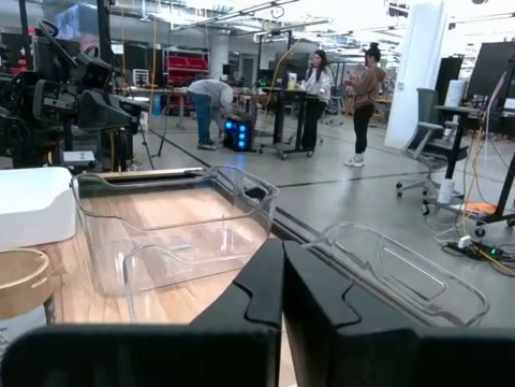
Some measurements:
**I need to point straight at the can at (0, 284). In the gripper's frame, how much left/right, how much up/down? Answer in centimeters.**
Left 17.6 cm / down 8.0 cm

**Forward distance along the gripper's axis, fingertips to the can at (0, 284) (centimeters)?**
Approx. 9.7 cm

